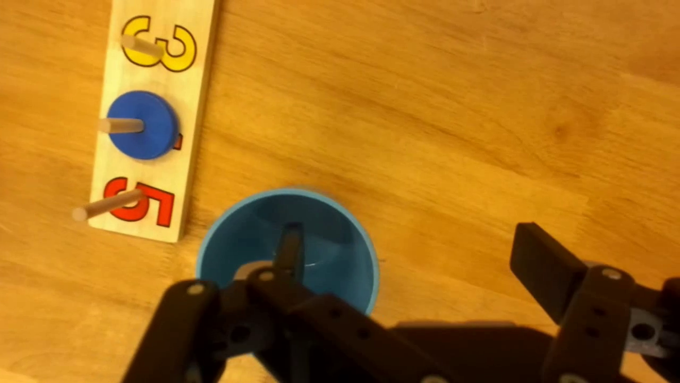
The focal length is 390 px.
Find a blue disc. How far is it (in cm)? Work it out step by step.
Position in the image: (153, 141)
Opposite edges: (141, 90), (146, 159)
Span in pixels = sqrt((146 - 141)^2 + (159 - 90)^2) = 69 px
Physical span: about 3.9 cm
Distance from the camera = focal length * physical span / span in pixels = 390 * 3.9 / 69 = 22.0 cm
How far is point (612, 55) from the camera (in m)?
0.24
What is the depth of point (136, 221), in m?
0.24
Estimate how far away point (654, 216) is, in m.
0.25
